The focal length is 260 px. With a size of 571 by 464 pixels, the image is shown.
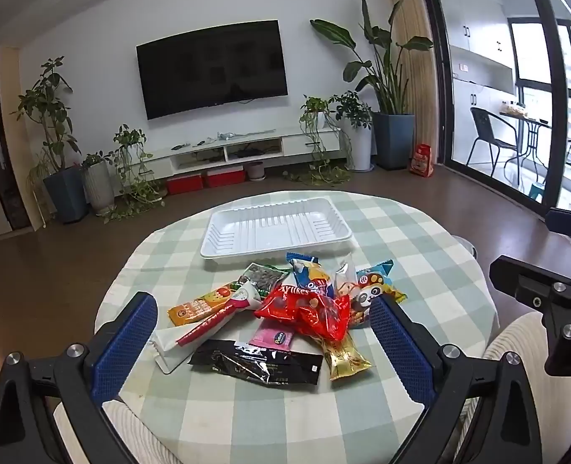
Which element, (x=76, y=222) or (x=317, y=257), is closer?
(x=317, y=257)

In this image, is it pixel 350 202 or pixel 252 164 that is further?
pixel 252 164

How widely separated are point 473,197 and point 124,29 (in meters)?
3.791

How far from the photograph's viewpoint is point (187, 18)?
1.754m

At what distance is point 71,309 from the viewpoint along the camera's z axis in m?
1.087

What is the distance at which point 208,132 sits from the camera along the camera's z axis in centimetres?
237.7

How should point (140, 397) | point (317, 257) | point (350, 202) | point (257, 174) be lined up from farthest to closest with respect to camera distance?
point (257, 174)
point (350, 202)
point (317, 257)
point (140, 397)

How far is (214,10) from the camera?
5.806ft

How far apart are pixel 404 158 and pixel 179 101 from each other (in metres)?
2.368

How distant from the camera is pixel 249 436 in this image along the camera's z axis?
212mm

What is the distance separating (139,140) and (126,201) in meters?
0.636

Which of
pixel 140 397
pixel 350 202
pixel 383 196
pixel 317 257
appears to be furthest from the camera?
pixel 383 196

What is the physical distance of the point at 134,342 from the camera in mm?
79

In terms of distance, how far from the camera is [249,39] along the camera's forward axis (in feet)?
6.342

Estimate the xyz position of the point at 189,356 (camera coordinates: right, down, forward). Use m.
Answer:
(-0.130, 0.175, 0.313)

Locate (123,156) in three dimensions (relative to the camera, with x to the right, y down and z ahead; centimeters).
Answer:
(-159.0, -73.8, 211.7)

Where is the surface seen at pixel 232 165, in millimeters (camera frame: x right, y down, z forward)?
(-508, -643, 2395)

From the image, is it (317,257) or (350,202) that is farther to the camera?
(350,202)

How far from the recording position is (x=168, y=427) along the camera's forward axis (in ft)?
0.698

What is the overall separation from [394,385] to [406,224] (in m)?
0.420

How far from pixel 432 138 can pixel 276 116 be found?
170.7cm

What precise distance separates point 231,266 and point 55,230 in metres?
2.928

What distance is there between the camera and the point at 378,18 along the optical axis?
2.009 metres
